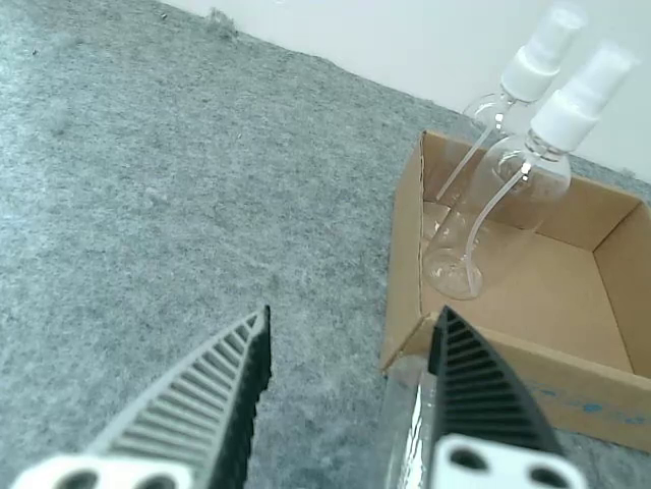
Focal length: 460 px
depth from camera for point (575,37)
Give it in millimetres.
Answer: 208 millimetres
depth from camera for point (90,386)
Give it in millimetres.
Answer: 194 millimetres
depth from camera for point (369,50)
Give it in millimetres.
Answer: 455 millimetres
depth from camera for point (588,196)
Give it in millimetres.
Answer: 314 millimetres
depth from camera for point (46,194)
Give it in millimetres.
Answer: 262 millimetres
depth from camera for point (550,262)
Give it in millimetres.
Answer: 324 millimetres
